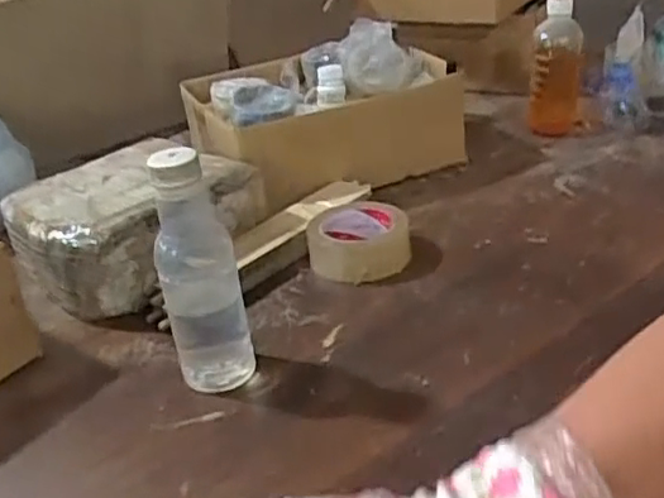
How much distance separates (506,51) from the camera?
1144 mm

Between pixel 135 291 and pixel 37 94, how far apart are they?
1.668 feet

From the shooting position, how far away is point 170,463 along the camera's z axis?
23.29 inches

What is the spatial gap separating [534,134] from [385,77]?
0.734ft

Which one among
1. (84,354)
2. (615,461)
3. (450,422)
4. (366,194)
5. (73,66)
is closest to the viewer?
(615,461)

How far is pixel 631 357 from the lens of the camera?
31.6 cm

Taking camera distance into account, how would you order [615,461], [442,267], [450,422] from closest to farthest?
[615,461] < [450,422] < [442,267]

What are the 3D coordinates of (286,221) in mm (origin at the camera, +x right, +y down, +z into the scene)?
(-51, -30, 857)

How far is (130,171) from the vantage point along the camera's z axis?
2.778 feet

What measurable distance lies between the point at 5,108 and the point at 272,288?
0.57 m

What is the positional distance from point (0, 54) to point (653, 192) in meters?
0.85

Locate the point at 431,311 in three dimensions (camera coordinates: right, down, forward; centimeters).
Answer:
(9.5, 5.9, 73.3)

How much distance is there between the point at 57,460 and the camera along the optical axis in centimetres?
59.3

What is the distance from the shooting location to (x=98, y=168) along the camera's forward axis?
0.86 meters

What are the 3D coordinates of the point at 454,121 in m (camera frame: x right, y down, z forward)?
(0.161, -0.167, 1.017)

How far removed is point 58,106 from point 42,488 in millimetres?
715

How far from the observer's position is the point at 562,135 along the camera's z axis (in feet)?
3.42

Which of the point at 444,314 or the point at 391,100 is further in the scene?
the point at 391,100

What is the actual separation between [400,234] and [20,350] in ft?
1.26

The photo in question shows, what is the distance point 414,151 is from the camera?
1028 millimetres

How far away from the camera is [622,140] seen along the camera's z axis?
1.00 metres

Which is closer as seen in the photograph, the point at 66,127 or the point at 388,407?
the point at 388,407

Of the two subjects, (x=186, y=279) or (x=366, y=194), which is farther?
(x=366, y=194)
